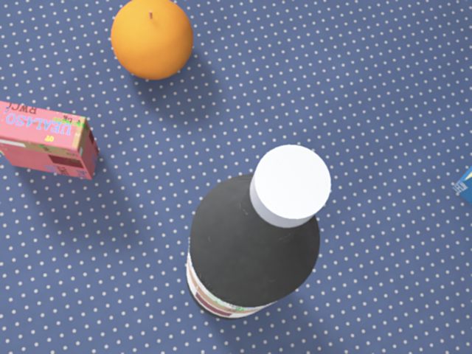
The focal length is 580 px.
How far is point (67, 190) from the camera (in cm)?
52.3
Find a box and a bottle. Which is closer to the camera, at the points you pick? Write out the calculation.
Box: at (47, 141), depth: about 45.0 cm
Bottle: at (257, 234), depth: about 26.6 cm
Compare the depths: 26.6 < 45.0
Closer: bottle
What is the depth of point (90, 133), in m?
0.486
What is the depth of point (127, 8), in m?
0.512
